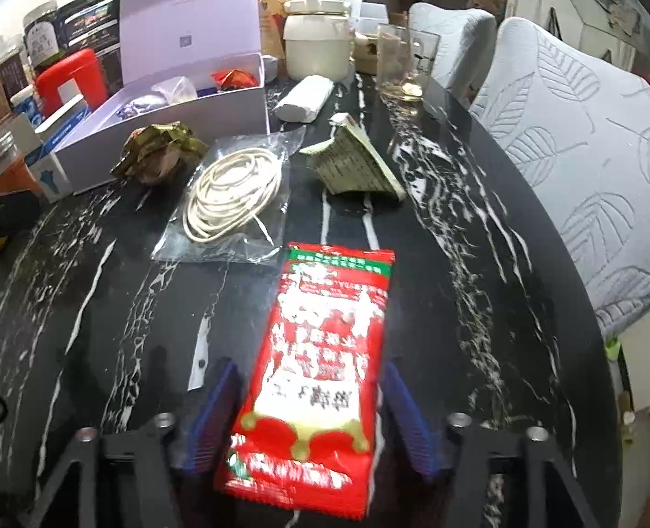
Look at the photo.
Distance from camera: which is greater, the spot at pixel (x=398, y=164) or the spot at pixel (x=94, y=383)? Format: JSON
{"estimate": "spot at pixel (x=398, y=164)"}
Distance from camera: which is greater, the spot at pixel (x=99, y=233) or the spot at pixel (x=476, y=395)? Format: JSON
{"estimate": "spot at pixel (x=99, y=233)"}
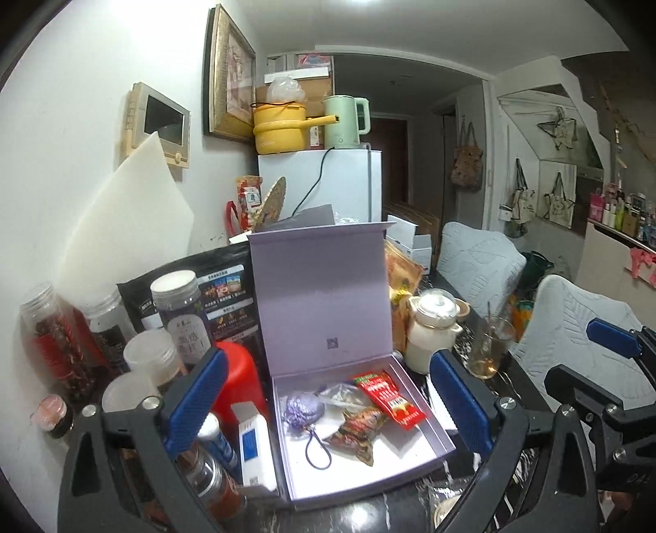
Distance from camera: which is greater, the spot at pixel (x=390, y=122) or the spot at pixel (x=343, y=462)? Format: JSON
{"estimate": "spot at pixel (x=390, y=122)"}
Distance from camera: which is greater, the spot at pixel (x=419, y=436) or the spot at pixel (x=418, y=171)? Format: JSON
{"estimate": "spot at pixel (x=418, y=171)"}
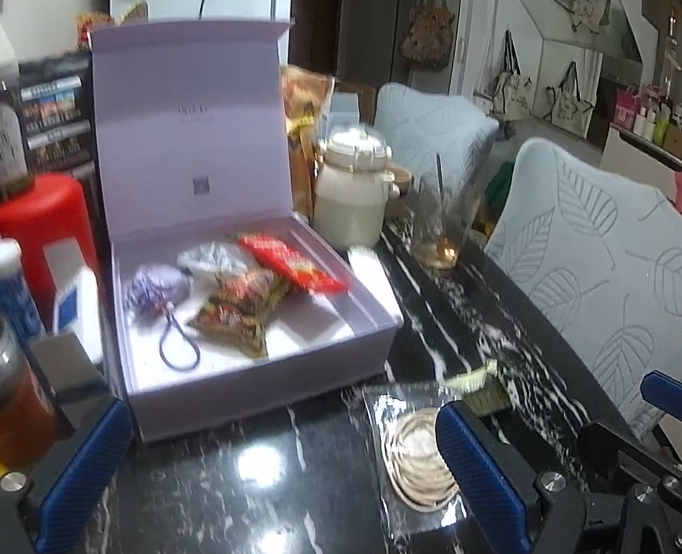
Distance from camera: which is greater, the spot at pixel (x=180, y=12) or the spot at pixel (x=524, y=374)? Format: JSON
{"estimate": "spot at pixel (x=180, y=12)"}
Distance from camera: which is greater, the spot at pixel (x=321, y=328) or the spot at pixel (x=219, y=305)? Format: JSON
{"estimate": "spot at pixel (x=321, y=328)"}
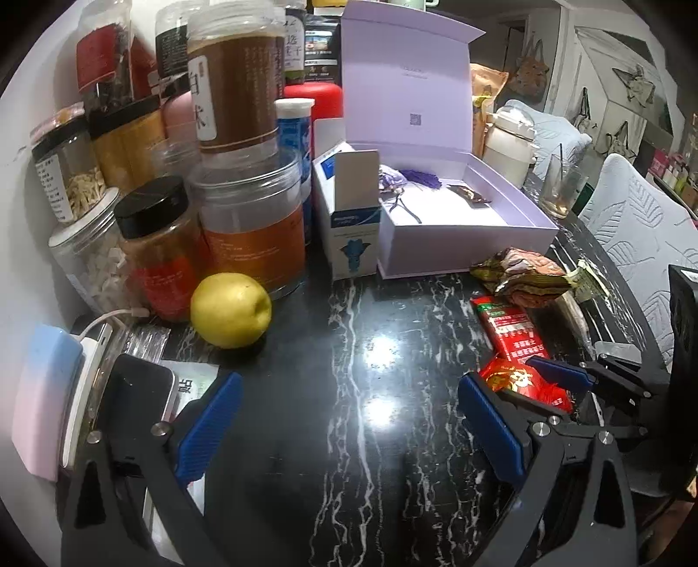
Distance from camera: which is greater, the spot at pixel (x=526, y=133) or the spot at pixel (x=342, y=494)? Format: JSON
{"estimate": "spot at pixel (x=526, y=133)"}
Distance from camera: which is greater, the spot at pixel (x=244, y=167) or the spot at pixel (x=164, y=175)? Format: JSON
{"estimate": "spot at pixel (x=164, y=175)"}
